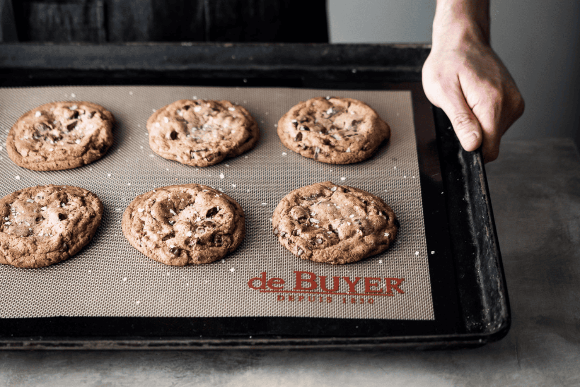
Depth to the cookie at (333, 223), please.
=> 48.6 cm.
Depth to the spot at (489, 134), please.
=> 50.2 cm.
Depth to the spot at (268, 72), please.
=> 59.8 cm.
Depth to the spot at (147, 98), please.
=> 57.5 cm.
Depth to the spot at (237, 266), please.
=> 46.9 cm.
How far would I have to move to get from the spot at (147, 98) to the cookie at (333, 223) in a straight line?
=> 21.2 cm.
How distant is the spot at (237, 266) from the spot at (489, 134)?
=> 21.9 cm.
